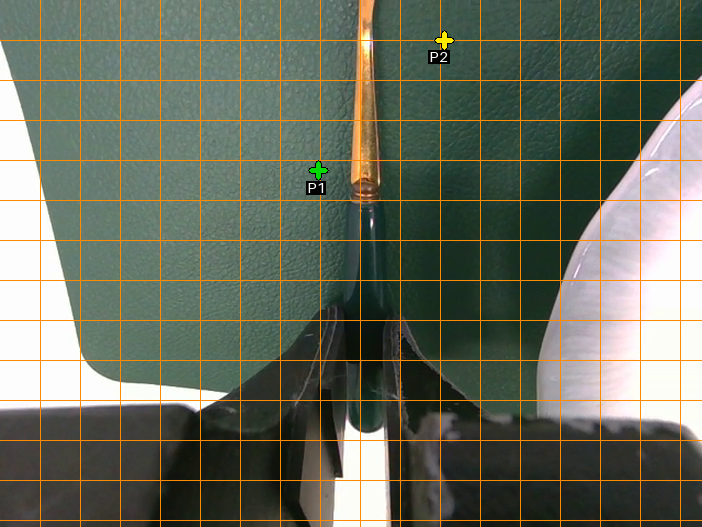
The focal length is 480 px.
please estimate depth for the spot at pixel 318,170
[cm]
13
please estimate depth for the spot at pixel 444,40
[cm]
12
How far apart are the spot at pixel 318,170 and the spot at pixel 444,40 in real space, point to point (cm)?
5
